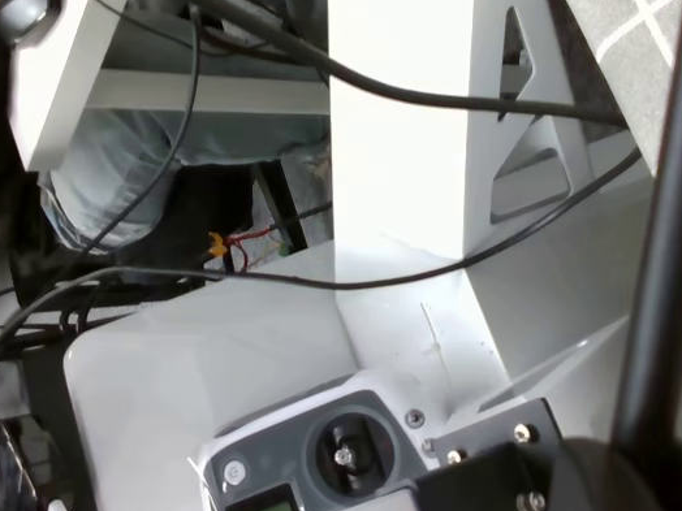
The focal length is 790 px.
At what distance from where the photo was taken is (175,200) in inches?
48.83

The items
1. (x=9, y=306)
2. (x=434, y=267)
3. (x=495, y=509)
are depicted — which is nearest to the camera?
(x=495, y=509)

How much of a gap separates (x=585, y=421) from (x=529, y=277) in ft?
0.566

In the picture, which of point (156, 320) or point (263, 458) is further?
point (156, 320)

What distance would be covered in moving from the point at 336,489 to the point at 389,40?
9.35 inches

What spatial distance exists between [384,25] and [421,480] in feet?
0.747

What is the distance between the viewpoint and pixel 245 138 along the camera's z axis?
106.0 centimetres

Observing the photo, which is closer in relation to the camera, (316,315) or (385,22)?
(385,22)

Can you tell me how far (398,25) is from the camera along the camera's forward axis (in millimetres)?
393

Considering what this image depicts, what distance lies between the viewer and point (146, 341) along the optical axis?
1.741 feet

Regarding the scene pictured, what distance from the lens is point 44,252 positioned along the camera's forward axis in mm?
1174

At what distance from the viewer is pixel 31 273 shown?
1.105 metres

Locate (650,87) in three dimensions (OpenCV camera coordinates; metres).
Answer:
(0.105, -0.057, 0.279)

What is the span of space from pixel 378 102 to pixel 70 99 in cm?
40.5

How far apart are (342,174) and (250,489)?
0.197m

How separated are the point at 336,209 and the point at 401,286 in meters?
0.065

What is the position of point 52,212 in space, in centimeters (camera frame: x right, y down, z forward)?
(-42.6, -6.3, 116.5)

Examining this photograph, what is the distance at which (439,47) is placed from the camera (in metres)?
0.382

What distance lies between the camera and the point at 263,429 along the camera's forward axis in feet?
1.478

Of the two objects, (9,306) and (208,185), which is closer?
(9,306)

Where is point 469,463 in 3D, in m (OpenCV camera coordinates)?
(0.048, 0.077, 0.294)

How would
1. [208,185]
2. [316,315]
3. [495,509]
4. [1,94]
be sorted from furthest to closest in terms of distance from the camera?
[208,185]
[1,94]
[316,315]
[495,509]

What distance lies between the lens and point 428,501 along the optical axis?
0.278 metres
